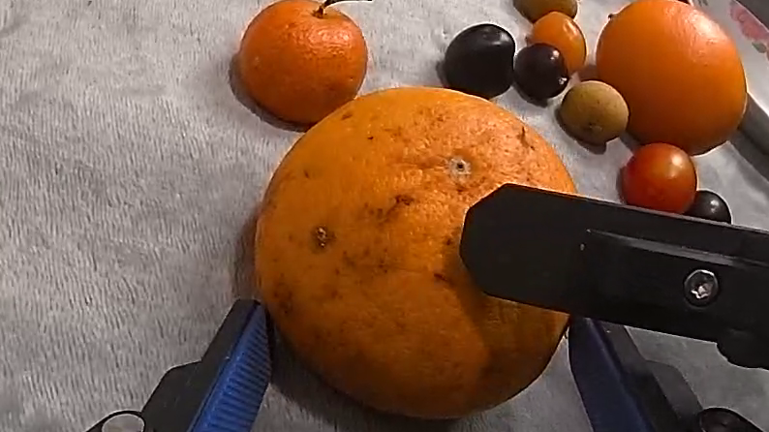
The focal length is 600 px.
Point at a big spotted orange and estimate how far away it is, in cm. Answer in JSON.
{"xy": [405, 247], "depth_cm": 10.0}
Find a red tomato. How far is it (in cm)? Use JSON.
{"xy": [659, 176], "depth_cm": 21.5}
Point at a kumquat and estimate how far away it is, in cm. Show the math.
Pixel: (559, 40)
Edges: (536, 20), (585, 59)
Apparent size = sqrt((585 - 536)^2 + (59 - 20)^2) = 63 px
Physical size ≈ 2.8 cm
Distance = focal length * physical size / apparent size = 600 * 2.8 / 63 = 26.7 cm
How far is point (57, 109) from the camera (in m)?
0.126
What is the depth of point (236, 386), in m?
0.094
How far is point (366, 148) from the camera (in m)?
0.111
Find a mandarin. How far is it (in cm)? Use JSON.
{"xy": [302, 58], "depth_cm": 15.3}
